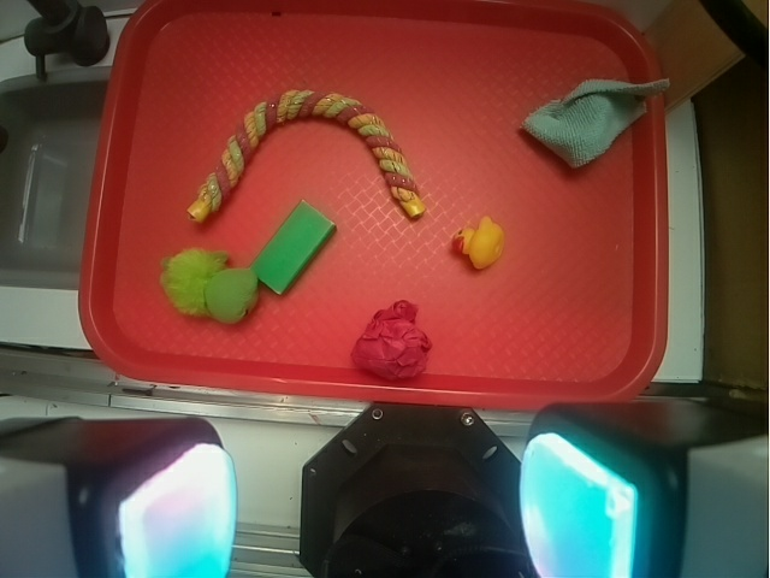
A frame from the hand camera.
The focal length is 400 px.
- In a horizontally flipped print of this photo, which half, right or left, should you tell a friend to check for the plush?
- Right
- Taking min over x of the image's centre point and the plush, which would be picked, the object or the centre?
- The object
